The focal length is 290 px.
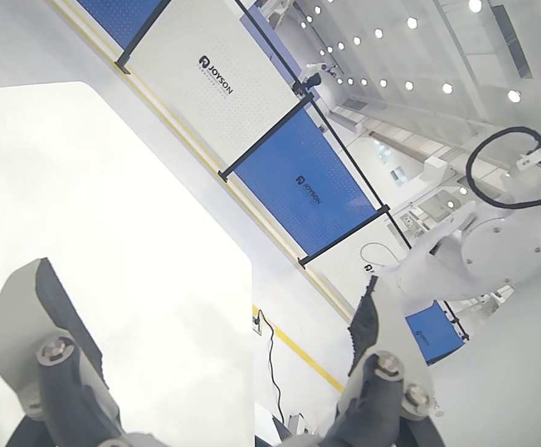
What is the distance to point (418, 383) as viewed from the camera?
84 mm

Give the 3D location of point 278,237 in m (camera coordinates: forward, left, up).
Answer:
(3.506, -0.090, -0.164)

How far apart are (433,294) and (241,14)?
3.115 m

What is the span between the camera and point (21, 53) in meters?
1.601

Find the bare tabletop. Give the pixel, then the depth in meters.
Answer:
(33, 215), 0.307 meters

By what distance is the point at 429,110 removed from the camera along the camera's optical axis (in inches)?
267.63

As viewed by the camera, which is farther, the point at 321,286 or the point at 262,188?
the point at 321,286

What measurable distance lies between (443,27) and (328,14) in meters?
2.475

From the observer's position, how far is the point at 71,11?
2554 millimetres

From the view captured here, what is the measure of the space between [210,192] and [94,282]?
2.466 m

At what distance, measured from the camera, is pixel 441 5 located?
5.122 metres

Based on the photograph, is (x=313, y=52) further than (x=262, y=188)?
Yes

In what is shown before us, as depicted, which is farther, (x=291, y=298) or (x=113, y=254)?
(x=291, y=298)

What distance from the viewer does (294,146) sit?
3.116m

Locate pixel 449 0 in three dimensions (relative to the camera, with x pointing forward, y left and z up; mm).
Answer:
(4978, -2681, 3345)

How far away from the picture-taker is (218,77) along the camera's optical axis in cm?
281.9

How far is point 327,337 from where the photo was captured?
2.814m

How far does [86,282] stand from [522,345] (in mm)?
547
